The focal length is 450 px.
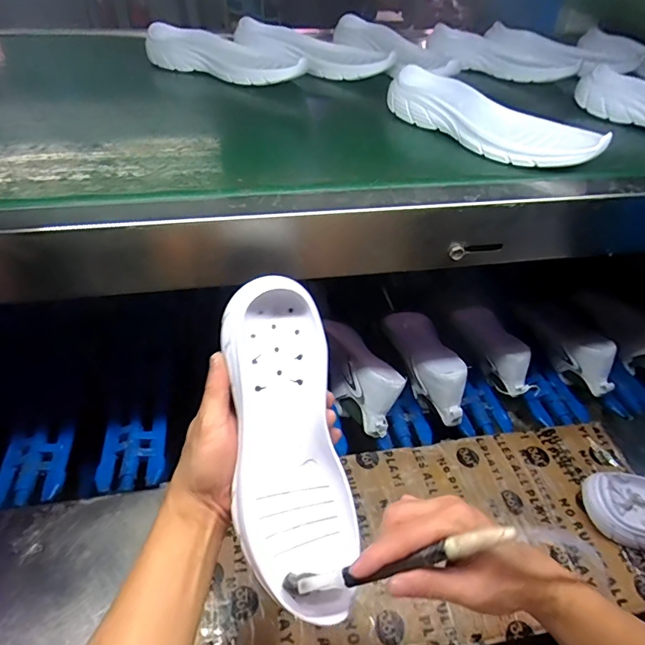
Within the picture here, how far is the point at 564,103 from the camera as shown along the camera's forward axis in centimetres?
71.7

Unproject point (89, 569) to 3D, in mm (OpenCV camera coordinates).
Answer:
(-275, 292, 536)

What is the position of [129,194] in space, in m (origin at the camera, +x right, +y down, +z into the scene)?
(-0.187, -0.124, 0.439)

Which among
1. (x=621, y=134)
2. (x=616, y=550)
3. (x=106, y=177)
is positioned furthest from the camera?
(x=621, y=134)

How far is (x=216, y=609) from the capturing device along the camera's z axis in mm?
516

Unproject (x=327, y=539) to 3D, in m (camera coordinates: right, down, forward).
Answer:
(0.004, 0.186, 0.388)

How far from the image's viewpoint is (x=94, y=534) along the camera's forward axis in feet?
1.854

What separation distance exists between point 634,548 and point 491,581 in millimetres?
386

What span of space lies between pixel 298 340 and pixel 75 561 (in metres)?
0.408

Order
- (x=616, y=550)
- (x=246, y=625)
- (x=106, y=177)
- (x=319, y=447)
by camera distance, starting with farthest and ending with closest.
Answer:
(x=616, y=550)
(x=246, y=625)
(x=106, y=177)
(x=319, y=447)

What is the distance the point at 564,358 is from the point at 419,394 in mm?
279

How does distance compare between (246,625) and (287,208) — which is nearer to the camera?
(287,208)

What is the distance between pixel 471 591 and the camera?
32.5cm

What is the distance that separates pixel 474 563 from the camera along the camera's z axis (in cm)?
32.7

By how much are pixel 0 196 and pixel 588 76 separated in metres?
0.783

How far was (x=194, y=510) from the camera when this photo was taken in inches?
14.41

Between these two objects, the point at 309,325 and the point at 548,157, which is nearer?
the point at 309,325

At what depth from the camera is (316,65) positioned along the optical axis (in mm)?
724

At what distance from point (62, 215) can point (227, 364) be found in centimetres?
20.5

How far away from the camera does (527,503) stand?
24.51 inches

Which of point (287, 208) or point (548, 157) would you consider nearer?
point (287, 208)

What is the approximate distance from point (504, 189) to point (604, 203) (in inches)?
4.38

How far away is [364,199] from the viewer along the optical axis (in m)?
0.438
